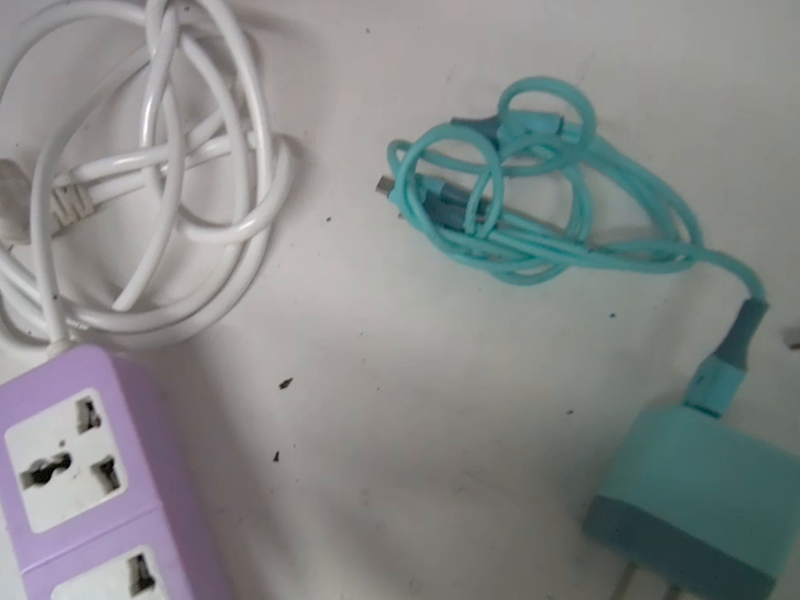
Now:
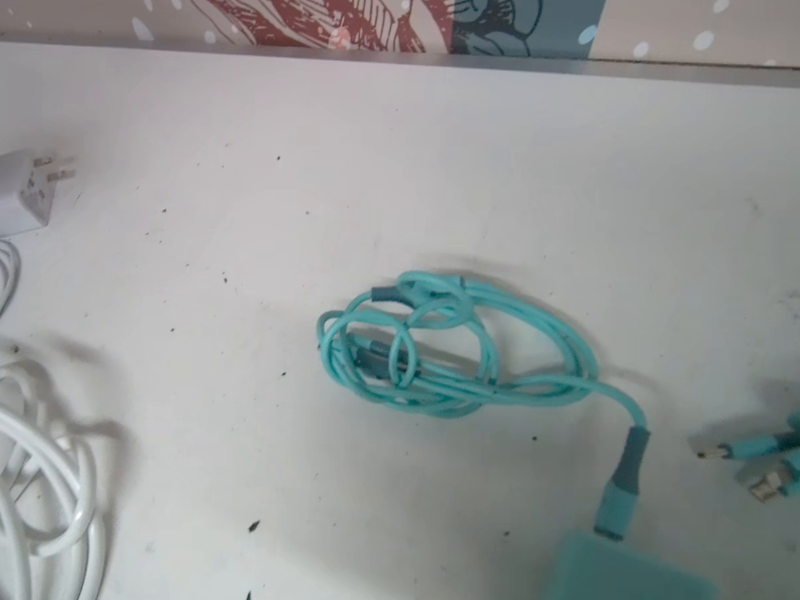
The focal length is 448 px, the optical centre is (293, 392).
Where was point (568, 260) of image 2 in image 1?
[674, 121]
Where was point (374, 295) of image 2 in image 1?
[452, 128]
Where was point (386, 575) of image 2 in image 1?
[433, 444]
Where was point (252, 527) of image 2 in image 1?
[283, 384]
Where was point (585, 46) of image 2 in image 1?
out of view
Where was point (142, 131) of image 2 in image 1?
out of view
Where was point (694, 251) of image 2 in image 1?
out of view
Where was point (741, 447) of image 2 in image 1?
out of view
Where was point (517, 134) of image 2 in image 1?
out of view
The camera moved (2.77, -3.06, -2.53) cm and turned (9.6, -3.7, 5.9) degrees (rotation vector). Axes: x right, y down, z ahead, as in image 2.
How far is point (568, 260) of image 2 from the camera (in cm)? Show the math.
In image 1: (674, 121)
Lens distortion: small, but non-square pixels can throw off triangulation
Depth by eye ≈ 21.8 cm
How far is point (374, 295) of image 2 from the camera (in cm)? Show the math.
In image 1: (452, 128)
Lens distortion: small, but non-square pixels can throw off triangulation
Depth by eye ≈ 21.1 cm
